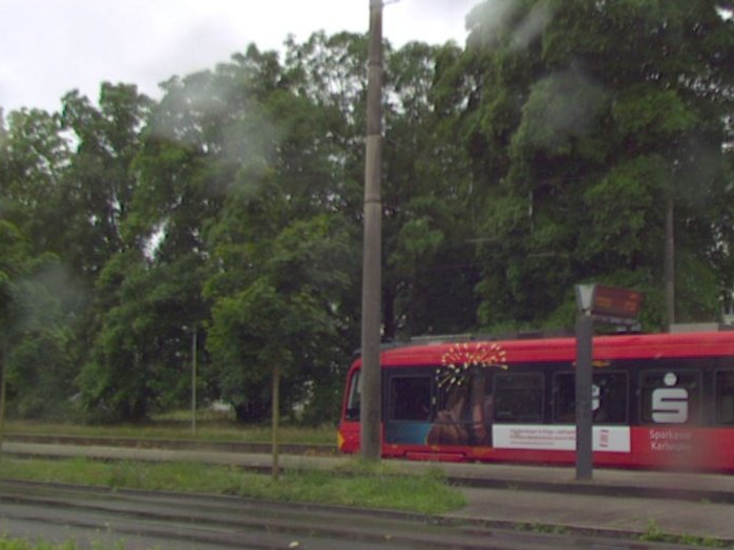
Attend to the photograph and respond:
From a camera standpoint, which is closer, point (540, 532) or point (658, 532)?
point (658, 532)

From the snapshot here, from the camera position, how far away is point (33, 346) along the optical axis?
24971mm

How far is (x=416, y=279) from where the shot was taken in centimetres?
4379

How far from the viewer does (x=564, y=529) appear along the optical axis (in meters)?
14.0

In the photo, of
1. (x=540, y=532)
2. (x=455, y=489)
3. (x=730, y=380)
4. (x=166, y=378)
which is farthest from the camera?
(x=166, y=378)

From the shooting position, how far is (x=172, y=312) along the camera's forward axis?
4780cm

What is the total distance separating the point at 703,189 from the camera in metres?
35.7

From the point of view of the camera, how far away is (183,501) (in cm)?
1921

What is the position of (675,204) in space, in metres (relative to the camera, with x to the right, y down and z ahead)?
(10.61, -2.34, 35.79)

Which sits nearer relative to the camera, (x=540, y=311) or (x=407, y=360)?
(x=407, y=360)

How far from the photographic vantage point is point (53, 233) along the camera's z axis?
56.2m

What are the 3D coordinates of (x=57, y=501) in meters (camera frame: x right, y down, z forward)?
(-6.60, 4.71, 22.36)

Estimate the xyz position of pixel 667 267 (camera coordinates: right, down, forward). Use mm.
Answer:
(9943, -227, 34316)

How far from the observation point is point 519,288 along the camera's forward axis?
37.5 m

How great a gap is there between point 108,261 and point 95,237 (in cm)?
240

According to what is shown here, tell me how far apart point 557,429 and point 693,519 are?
1057 cm

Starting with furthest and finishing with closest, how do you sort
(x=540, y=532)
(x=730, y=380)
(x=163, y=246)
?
(x=163, y=246) > (x=730, y=380) > (x=540, y=532)

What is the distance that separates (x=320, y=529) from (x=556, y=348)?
12375 millimetres

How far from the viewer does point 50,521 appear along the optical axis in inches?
585

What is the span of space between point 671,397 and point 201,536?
1342cm

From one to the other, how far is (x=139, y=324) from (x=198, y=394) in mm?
4050

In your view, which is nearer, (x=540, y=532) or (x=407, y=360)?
(x=540, y=532)

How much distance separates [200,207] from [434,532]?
37164 millimetres
